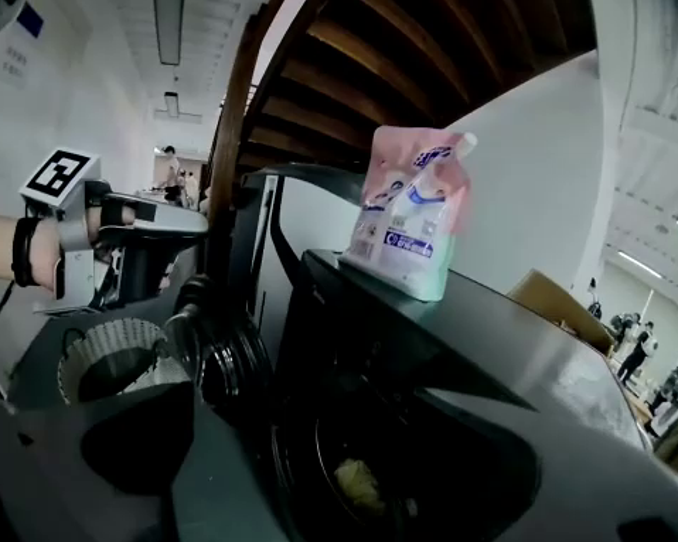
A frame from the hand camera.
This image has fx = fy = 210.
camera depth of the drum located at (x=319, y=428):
0.47 meters.
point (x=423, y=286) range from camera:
0.29 meters.
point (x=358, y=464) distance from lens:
0.45 meters.
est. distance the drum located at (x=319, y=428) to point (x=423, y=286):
0.45 meters.
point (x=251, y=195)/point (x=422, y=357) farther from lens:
Point (x=251, y=195).
